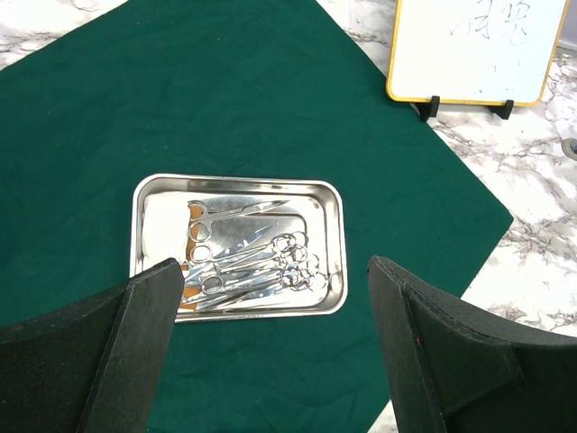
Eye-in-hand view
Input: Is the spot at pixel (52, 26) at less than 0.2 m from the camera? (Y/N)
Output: N
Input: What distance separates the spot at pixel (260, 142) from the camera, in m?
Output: 0.472 m, roughly.
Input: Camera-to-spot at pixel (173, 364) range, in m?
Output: Roughly 0.390 m from the viewpoint.
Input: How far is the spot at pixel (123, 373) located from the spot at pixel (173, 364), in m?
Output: Just about 0.328 m.
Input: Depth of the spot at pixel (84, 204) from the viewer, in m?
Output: Close to 0.397 m.
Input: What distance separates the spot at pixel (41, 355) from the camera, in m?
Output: Looks like 0.065 m.
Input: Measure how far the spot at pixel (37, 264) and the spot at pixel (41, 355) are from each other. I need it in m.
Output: The distance is about 0.381 m.
